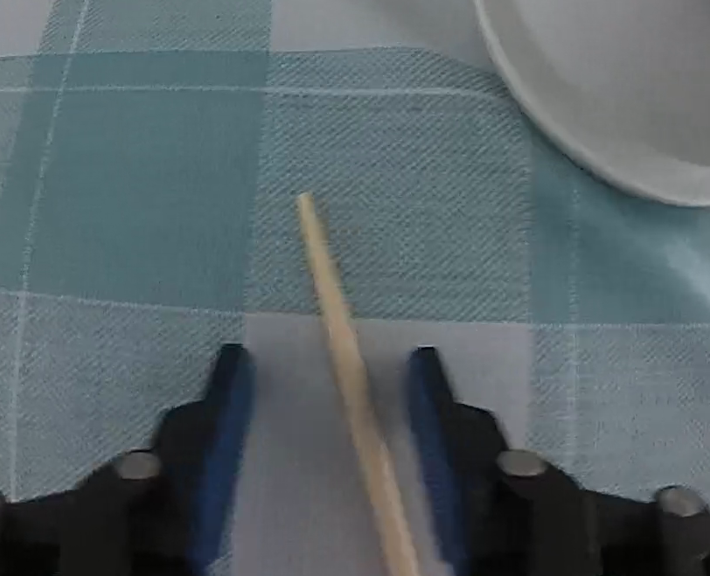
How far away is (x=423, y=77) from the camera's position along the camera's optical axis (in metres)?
0.137

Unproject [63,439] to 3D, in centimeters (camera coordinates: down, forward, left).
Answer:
(4.0, 11.9, 7.3)

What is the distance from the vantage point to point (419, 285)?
13.1 centimetres

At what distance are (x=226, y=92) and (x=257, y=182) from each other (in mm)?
27

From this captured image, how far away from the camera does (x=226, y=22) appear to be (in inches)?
5.38

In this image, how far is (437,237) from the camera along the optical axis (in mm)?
132

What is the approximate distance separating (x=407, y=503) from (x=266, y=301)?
0.060m

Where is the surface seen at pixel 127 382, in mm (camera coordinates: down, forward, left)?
(24, 123, 55)

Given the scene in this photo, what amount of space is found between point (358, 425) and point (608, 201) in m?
0.088

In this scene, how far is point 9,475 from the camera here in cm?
11.6

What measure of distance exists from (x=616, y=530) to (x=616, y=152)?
0.087 metres

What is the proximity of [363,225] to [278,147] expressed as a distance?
1.17 inches

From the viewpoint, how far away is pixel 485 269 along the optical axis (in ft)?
0.433

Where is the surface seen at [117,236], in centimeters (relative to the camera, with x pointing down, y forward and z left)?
(-1.2, 12.7, 6.0)

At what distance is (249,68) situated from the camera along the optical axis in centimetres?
13.5

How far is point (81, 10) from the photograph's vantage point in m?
0.134

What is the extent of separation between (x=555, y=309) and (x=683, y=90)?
64 mm

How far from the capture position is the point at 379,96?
136 millimetres
